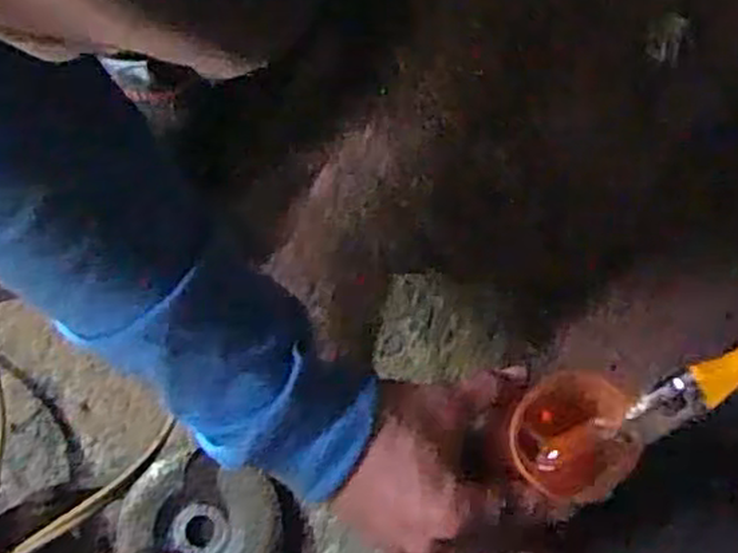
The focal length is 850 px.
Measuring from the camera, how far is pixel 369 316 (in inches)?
19.05

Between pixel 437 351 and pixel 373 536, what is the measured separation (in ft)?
0.393

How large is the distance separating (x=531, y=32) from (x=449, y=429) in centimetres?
25.2

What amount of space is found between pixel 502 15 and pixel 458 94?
5.3cm

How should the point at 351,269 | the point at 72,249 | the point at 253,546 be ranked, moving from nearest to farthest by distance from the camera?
1. the point at 72,249
2. the point at 253,546
3. the point at 351,269

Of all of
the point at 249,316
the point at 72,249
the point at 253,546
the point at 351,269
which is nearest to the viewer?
the point at 72,249

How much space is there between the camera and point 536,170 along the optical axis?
1.681ft

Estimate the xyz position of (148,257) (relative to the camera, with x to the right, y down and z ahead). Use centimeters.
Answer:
(-9.2, -0.8, 36.4)

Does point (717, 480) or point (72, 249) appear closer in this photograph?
point (72, 249)

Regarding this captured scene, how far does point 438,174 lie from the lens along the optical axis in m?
0.505

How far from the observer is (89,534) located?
45.1 centimetres

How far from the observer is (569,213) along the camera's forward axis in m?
0.509

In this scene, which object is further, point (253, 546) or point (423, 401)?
point (253, 546)

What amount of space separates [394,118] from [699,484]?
0.271m

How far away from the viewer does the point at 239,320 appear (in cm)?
36.5

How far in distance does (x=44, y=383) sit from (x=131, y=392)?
0.049m

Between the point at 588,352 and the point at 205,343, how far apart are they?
0.232 m

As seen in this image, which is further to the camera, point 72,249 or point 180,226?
point 180,226

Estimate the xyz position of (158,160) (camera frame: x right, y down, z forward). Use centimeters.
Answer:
(-9.3, -5.1, 38.6)

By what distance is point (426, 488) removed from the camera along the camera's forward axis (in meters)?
0.373

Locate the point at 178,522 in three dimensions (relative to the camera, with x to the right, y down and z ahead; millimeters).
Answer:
(-100, 130, 451)

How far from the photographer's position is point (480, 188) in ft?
1.665

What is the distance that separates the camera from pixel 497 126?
511 mm
